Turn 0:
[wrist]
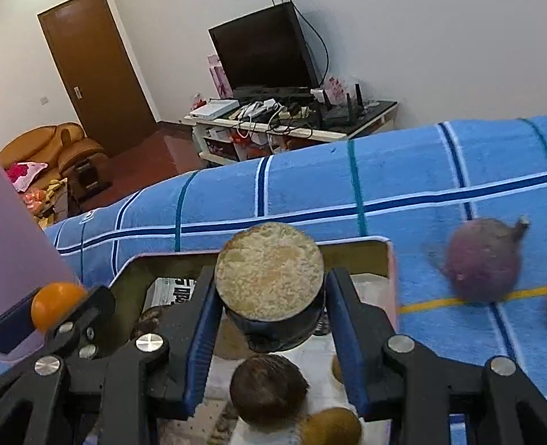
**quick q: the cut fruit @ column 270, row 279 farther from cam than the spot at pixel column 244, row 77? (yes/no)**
No.

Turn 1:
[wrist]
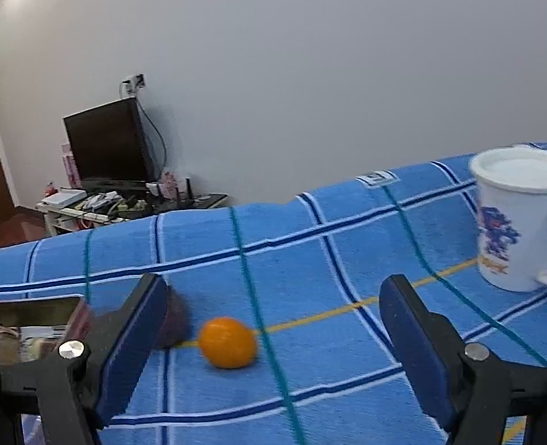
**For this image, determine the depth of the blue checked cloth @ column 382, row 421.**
16.9 centimeters.

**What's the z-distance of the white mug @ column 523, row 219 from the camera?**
20.5 centimeters.

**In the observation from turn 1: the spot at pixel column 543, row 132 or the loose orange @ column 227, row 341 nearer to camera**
The loose orange @ column 227, row 341.

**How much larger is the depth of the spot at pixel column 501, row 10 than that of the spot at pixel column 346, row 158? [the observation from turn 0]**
54.3 centimeters.

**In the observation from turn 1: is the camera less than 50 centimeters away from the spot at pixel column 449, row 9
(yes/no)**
No.

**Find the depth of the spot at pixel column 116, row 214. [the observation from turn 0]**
34.2 centimeters.

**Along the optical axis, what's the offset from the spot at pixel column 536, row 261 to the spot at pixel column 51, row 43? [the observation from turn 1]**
172.6 centimeters.

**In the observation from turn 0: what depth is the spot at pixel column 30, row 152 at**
291.9 centimeters.

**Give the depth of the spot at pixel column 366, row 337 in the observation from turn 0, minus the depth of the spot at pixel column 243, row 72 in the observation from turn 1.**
-125.2 centimeters.

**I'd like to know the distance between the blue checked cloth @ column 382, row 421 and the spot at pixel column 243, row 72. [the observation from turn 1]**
138.4 centimeters.

